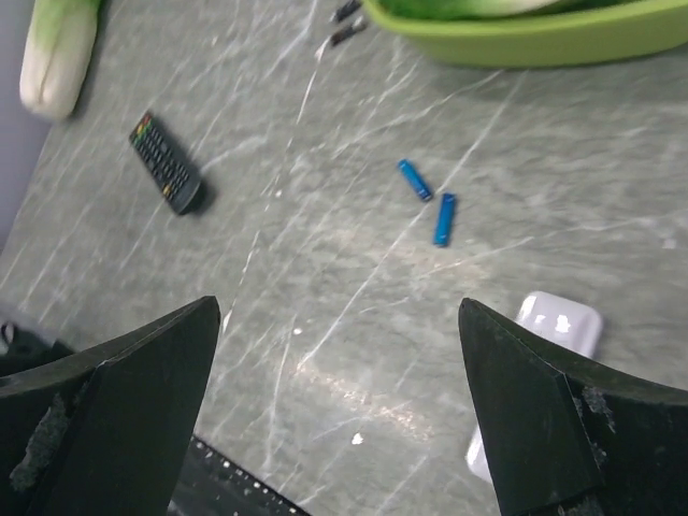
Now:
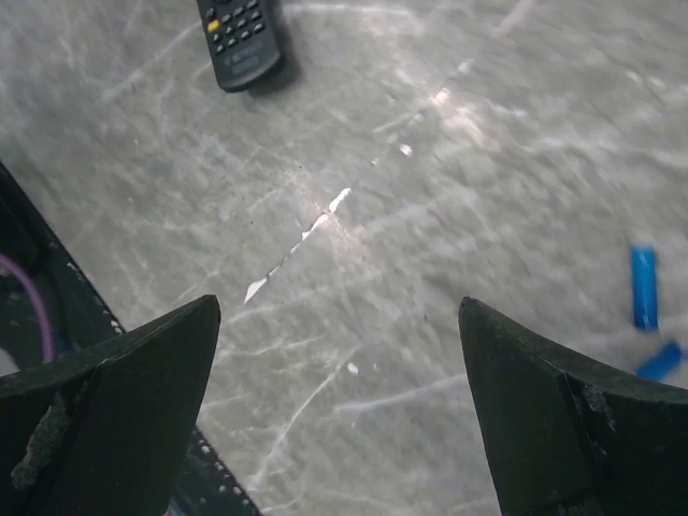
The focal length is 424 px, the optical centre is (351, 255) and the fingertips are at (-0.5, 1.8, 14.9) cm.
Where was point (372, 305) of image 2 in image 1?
[293, 284]
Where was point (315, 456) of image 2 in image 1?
[298, 413]
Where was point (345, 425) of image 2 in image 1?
[308, 375]
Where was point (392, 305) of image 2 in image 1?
[304, 276]
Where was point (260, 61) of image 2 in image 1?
[190, 192]
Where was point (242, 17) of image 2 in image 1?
[178, 178]
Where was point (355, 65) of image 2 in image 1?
[242, 172]
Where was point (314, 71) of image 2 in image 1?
[223, 187]
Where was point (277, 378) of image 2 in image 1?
[257, 371]
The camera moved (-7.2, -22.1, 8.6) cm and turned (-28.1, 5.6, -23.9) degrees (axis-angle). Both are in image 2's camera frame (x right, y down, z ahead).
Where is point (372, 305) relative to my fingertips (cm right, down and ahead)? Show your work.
Same point in image 1: (293, 284)
Lens distortion: small
Corrected for the turn = (293, 284) rotated by (28.1, -5.6, 23.9) degrees = (281, 29)
Disparity in y = 29 − 305 = -276 px
Pixels from centre = 29 − 255 = -226 px
Depth = (focal length × move down − pixels from centre × move ahead) / disparity = (424 × (-22.1) − (-226) × 8.6) / (-276) = (-9370.4 − (-1943.6)) / (-276) = -7426.8 / (-276) = 26.9 cm
Right of the camera = (x − centre x) × depth / focal length = (372 − 351) × 26.9 / 424 = 1.3 cm
Down from the camera = (y − centre y) × depth / focal length = (305 − 255) × 26.9 / 424 = 3.2 cm
Offset = (right, down, depth) − fingertips = (1.3, 3.2, 26.9) − (-0.5, 1.8, 14.9) = (1.8, 1.4, 12.0) cm
Would closing now pinch that exact spot? no
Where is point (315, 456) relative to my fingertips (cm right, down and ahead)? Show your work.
Same point in image 1: (298, 413)
Lens distortion: small
Corrected for the turn = (298, 413) rotated by (28.1, -5.6, 23.9) degrees = (243, 162)
Disparity in y = 162 − 456 = -294 px
Pixels from centre = 162 − 255 = -93 px
Depth = (focal length × move down − pixels from centre × move ahead) / disparity = (424 × (-22.1) − (-93) × 8.6) / (-294) = (-9370.4 − (-799.8)) / (-294) = -8570.6 / (-294) = 29.2 cm
Right of the camera = (x − centre x) × depth / focal length = (315 − 351) × 29.2 / 424 = -2.5 cm
Down from the camera = (y − centre y) × depth / focal length = (456 − 255) × 29.2 / 424 = 13.8 cm
Offset = (right, down, depth) − fingertips = (-2.5, 13.8, 29.2) − (-0.5, 1.8, 14.9) = (-2.0, 12.0, 14.3) cm
Would closing now pinch that exact spot? no
